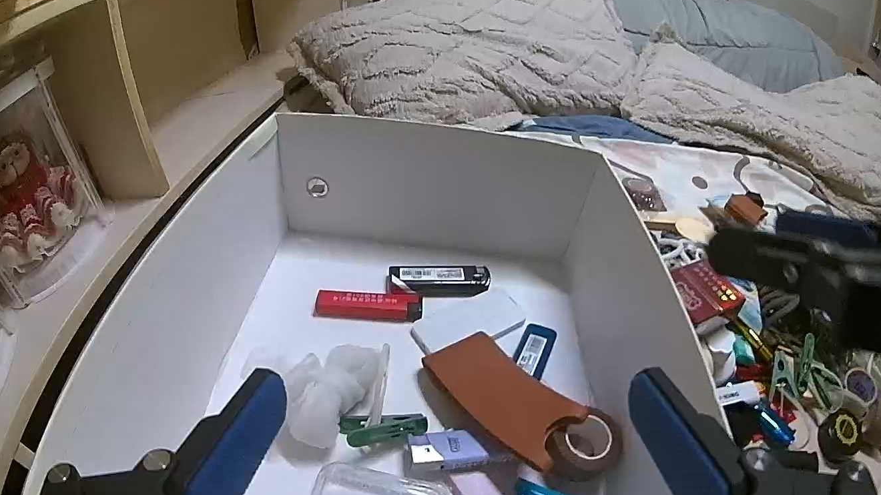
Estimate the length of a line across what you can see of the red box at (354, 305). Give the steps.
True span ≈ 7.7 cm
Edges: (316, 304), (421, 307)
Apparent span = √((421 − 316)² + (307 − 304)²) = 105 px
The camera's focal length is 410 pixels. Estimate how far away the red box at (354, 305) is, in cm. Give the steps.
Depth = focal length × true span ÷ apparent span = 410 × 7.7 ÷ 105 = 30.1 cm
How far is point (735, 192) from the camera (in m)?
0.48
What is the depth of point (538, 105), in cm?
62.1
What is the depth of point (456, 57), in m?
0.53
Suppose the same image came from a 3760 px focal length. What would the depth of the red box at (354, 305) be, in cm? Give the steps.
Depth = focal length × true span ÷ apparent span = 3760 × 7.7 ÷ 105 = 275.7 cm
